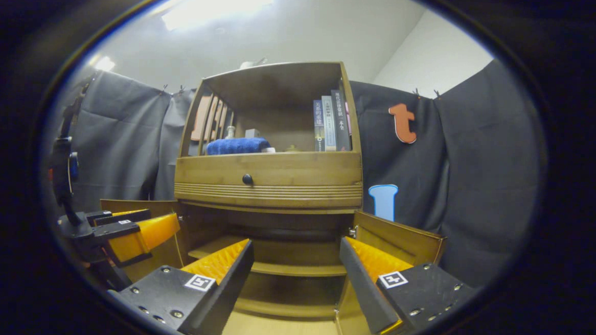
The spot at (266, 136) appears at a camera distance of 0.723 metres.
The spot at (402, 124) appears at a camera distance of 0.756 metres.
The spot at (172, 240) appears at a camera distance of 0.309 metres.
